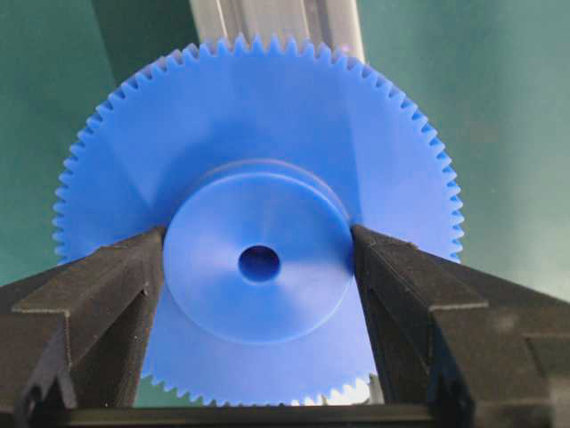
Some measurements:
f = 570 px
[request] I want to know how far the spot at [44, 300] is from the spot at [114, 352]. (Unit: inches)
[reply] It's about 1.3 in.
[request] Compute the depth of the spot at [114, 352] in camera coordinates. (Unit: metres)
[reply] Estimated at 0.131 m.
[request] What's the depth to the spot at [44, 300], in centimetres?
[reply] Around 10.4 cm.
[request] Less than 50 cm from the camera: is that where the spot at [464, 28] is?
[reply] Yes.
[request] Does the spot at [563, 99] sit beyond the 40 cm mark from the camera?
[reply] No.
